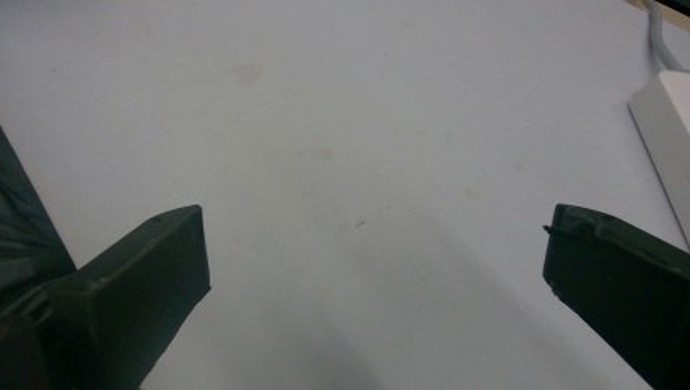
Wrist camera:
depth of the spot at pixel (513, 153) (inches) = 9.1
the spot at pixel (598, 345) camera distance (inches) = 6.6
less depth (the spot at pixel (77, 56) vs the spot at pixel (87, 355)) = spot at pixel (87, 355)
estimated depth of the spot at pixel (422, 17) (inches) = 12.1
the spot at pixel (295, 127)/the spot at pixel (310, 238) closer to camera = spot at pixel (310, 238)
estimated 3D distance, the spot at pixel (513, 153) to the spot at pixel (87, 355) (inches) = 9.3
